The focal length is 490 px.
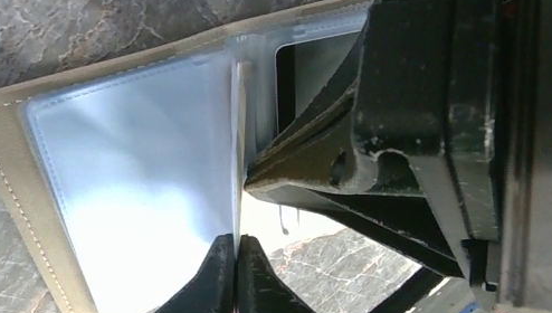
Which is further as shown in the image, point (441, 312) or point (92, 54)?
point (441, 312)

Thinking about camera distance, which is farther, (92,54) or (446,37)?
(92,54)

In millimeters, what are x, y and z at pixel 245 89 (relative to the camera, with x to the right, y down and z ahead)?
(-10, -21, 158)

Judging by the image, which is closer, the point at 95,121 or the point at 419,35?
the point at 419,35

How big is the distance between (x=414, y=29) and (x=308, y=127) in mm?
68

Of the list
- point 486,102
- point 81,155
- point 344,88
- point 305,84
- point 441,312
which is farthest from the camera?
point 441,312

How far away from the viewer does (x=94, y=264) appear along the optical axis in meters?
0.17

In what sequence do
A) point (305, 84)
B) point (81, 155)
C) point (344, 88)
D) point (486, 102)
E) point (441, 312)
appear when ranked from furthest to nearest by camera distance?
1. point (441, 312)
2. point (305, 84)
3. point (81, 155)
4. point (344, 88)
5. point (486, 102)

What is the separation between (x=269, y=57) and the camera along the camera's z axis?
157mm

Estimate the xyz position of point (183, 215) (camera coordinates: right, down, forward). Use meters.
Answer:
(-0.034, 0.021, 0.173)

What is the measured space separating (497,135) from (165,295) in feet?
0.52

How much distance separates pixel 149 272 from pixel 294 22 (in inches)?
4.10

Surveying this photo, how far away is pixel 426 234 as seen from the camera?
129mm

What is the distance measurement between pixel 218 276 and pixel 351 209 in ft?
0.16

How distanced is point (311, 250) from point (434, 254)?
0.305ft

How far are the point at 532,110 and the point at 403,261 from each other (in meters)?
0.23

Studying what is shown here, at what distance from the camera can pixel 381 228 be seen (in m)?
0.15

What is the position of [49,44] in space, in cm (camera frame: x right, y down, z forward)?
(-6.0, -3.0, 12.6)

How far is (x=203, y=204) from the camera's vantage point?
0.17 metres

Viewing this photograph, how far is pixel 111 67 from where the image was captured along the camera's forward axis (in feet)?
0.44

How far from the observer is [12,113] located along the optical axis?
12.7 centimetres

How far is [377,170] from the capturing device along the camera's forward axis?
3.53 inches

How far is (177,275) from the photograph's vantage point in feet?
0.62
